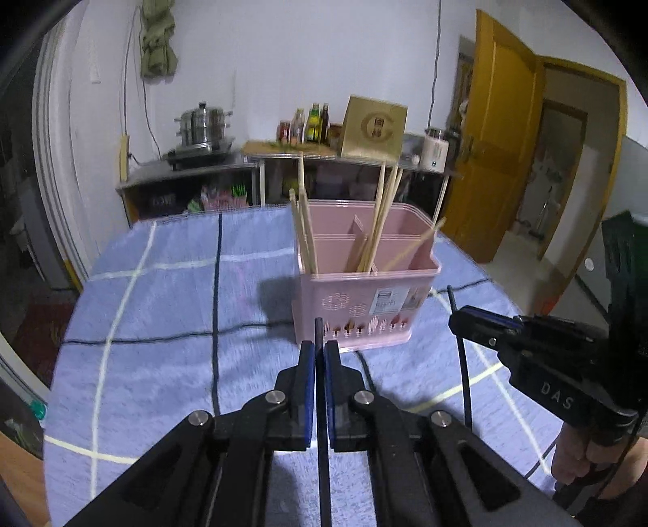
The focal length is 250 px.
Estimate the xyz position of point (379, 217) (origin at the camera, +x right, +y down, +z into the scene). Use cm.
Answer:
(5.6, -6.4, 22.8)

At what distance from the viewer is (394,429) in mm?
63

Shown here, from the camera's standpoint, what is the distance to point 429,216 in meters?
1.43

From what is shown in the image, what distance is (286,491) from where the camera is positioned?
15.6 centimetres

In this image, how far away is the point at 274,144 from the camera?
3.711ft

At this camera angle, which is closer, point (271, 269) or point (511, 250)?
point (271, 269)

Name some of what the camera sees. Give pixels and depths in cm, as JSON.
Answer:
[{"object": "yellow door", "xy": [502, 162], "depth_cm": 123.2}, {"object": "pink divided chopstick basket", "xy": [364, 300], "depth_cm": 23.7}, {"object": "round table", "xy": [162, 316], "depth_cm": 28.4}, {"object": "black chopstick", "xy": [319, 328], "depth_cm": 13.4}, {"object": "gold box", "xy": [374, 127], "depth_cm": 97.4}, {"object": "steel pot", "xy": [204, 123], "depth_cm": 91.6}]

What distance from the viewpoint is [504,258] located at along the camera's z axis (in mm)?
1991

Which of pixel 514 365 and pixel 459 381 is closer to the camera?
pixel 514 365

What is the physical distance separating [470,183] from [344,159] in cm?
89.4

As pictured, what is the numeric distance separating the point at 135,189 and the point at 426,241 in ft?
4.51

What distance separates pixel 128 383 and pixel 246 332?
16.3cm

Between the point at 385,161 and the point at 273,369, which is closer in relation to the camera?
the point at 273,369

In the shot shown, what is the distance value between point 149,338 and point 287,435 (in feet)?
0.91

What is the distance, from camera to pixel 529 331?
0.12 m

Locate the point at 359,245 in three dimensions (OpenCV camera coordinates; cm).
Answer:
(3.8, -3.8, 24.9)

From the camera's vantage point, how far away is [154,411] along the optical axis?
0.617 ft

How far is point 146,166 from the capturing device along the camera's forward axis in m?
1.02
